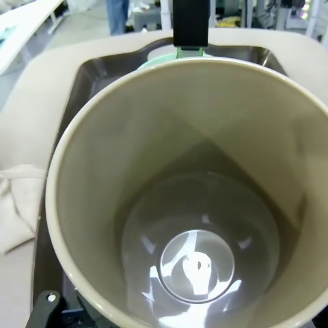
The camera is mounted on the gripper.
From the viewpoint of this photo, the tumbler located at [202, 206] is 15.3 cm away.
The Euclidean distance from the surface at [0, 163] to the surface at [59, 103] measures 12.6 cm.
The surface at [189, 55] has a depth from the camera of 20.6 cm.
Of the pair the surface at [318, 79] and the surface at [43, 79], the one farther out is the surface at [43, 79].
